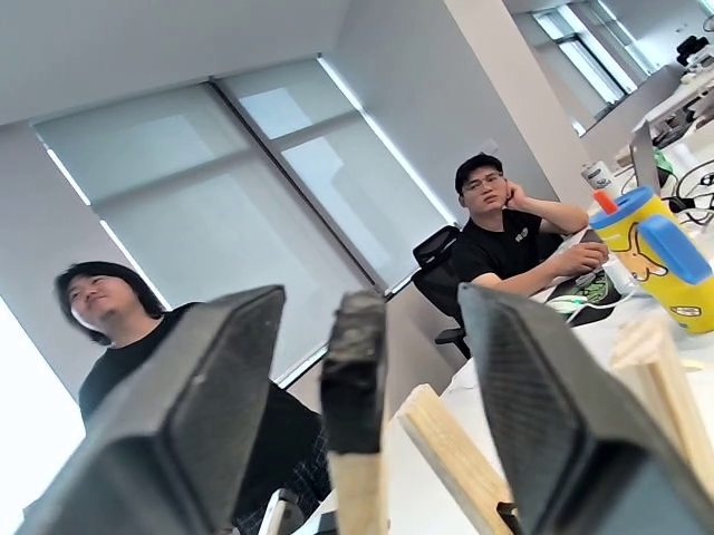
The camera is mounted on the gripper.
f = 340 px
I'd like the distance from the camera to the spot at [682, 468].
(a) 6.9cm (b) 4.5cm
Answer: (b) 4.5cm
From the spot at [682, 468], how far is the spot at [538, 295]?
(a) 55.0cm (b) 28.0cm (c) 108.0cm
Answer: (c) 108.0cm
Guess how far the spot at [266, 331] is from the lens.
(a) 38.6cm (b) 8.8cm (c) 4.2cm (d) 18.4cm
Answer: (b) 8.8cm
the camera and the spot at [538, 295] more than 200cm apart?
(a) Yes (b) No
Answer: (b) No
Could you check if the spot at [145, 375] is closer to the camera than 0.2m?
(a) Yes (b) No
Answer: (a) Yes
